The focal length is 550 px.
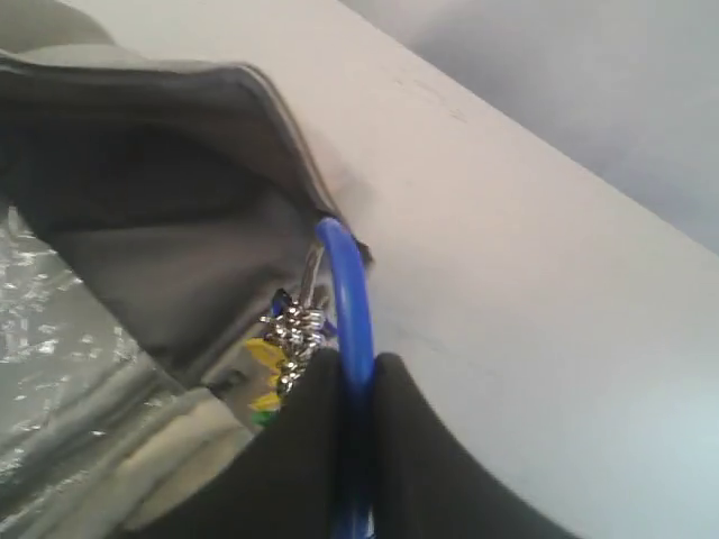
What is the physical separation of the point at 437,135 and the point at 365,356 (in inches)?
18.83

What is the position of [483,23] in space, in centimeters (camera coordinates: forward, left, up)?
(58.2, -13.1, 23.3)

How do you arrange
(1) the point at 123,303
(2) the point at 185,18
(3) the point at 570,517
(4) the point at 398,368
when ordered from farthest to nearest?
(2) the point at 185,18 → (3) the point at 570,517 → (1) the point at 123,303 → (4) the point at 398,368

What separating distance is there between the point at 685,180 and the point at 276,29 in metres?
0.45

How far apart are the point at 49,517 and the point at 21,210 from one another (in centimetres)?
20.9

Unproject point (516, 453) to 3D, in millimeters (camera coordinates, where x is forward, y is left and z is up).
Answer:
(463, -131, -172)

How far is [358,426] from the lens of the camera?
0.10 m

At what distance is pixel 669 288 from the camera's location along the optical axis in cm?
53.3

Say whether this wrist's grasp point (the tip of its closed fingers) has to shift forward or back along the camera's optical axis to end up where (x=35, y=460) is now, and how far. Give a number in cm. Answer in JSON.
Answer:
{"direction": "forward", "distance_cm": 15.8}

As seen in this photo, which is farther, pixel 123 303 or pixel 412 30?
pixel 412 30

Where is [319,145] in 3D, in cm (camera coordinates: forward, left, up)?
(53.7, 3.8, 9.8)

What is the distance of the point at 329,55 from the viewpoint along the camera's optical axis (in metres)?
0.57

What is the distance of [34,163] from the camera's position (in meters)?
0.39

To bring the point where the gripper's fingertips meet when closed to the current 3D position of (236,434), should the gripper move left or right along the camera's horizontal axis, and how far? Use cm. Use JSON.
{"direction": "left", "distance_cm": 6.4}

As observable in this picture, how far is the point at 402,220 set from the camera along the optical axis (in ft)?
1.71

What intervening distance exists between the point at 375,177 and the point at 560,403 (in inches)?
10.28

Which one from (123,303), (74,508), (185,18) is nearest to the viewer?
(74,508)

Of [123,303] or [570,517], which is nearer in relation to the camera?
[123,303]

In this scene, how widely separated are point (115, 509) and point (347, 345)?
0.747 feet

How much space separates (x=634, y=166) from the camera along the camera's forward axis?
23.95 inches

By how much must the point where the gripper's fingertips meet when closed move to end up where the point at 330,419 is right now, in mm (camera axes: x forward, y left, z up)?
(-32, 4, 4)

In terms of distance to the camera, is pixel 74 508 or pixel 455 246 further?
pixel 455 246

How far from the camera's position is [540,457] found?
1.524ft

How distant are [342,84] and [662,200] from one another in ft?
1.23

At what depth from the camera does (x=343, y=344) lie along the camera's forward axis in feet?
0.35

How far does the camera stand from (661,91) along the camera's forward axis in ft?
1.70

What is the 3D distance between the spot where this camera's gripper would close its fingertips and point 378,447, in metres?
0.04
